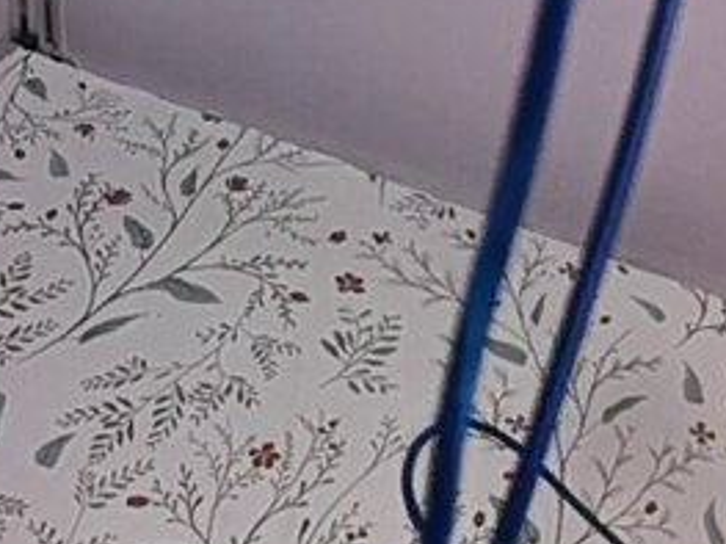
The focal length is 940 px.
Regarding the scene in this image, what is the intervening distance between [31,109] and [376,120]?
239 mm

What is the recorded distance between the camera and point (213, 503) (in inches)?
16.12

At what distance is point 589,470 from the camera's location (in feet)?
1.481

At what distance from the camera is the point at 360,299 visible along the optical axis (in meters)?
0.518

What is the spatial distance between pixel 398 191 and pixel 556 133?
11.2 cm

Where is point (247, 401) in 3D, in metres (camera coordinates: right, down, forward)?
(-0.056, 0.064, 0.455)

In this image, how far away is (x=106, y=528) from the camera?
39.1cm

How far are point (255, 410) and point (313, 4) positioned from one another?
297 millimetres

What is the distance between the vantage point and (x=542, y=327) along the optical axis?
20.57 inches

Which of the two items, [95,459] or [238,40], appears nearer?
[95,459]

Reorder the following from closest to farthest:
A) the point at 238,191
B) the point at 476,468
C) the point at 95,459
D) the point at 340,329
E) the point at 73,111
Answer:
the point at 95,459 → the point at 476,468 → the point at 340,329 → the point at 238,191 → the point at 73,111

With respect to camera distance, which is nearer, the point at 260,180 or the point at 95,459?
the point at 95,459

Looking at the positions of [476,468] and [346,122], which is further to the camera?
[346,122]

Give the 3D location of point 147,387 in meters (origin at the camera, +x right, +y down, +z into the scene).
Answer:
(-0.105, 0.058, 0.452)

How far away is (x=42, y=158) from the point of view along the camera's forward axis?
565mm

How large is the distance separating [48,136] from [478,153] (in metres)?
0.290

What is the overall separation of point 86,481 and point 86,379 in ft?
0.195

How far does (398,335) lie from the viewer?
19.79 inches

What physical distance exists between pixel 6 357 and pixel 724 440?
374 millimetres

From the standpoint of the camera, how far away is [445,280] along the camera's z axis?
0.540 meters

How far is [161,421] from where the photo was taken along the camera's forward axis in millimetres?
439

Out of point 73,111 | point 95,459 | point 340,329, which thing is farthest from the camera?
point 73,111

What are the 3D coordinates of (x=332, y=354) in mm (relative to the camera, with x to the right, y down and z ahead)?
(-16, 43, 486)
